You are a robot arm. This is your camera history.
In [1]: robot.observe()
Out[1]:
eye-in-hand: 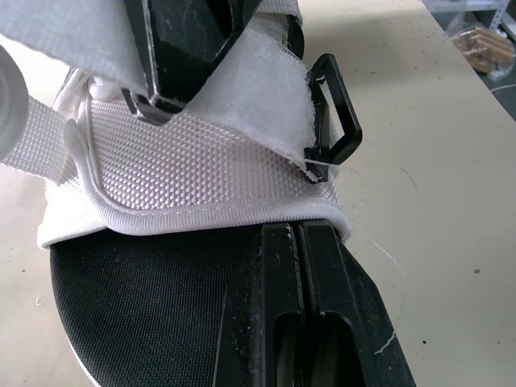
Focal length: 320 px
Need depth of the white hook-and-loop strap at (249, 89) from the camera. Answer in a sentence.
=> The z-distance from the camera to the white hook-and-loop strap at (249, 89) is 70 mm.
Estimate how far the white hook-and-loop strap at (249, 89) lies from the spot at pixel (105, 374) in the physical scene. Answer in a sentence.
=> The distance of the spot at pixel (105, 374) from the white hook-and-loop strap at (249, 89) is about 84 mm.
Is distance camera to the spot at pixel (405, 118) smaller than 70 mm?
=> No
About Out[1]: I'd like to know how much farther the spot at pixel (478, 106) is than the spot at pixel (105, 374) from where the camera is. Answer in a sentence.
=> The additional distance from the camera to the spot at pixel (478, 106), beyond the spot at pixel (105, 374), is 78 mm.
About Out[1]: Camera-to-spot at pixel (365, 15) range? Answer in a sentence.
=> From the lens, the spot at pixel (365, 15) is about 224 mm away.
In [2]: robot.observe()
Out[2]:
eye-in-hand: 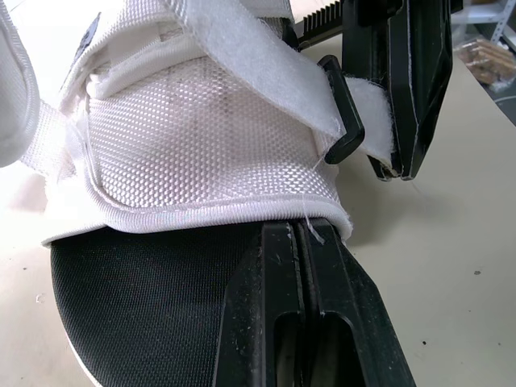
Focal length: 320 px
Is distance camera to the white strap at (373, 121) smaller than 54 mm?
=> No
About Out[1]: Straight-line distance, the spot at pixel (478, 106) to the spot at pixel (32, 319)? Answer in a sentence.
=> Measured in 3D, the distance from the spot at pixel (478, 106) to the spot at pixel (32, 319) is 217 mm.
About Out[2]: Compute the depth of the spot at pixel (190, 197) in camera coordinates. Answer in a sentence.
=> The spot at pixel (190, 197) is at a depth of 89 mm.
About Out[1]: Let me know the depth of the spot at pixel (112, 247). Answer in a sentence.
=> The z-distance from the camera to the spot at pixel (112, 247) is 108 mm.
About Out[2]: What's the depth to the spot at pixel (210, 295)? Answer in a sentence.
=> The spot at pixel (210, 295) is at a depth of 96 mm.
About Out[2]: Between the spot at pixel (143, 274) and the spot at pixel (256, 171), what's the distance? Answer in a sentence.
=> Taking depth into account, the spot at pixel (143, 274) and the spot at pixel (256, 171) are 53 mm apart.
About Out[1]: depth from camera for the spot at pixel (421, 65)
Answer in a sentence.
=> The scene depth at the spot at pixel (421, 65) is 187 mm.
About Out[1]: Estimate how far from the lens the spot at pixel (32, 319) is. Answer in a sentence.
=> The spot at pixel (32, 319) is at a depth of 101 mm.
